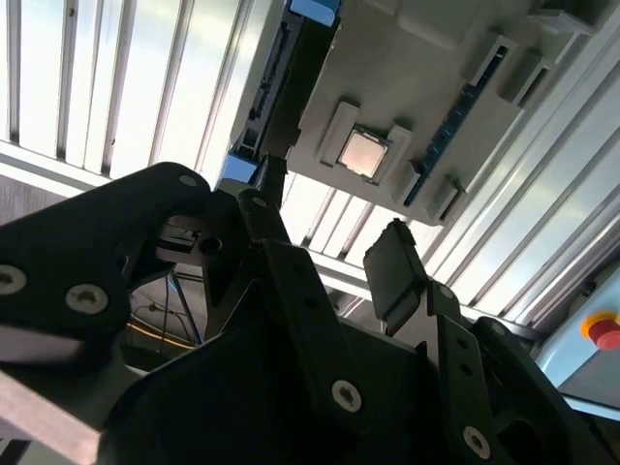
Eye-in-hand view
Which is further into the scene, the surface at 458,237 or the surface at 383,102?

Of the surface at 458,237 and the surface at 383,102, the one farther from the camera is the surface at 458,237.

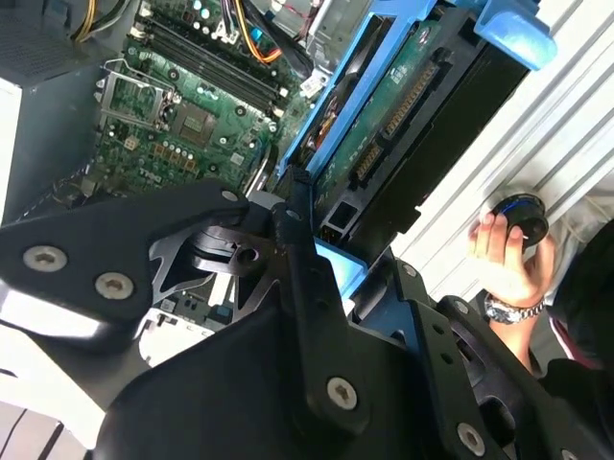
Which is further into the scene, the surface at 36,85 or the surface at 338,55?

Of the surface at 36,85 and the surface at 338,55, the one farther from the camera is the surface at 338,55.

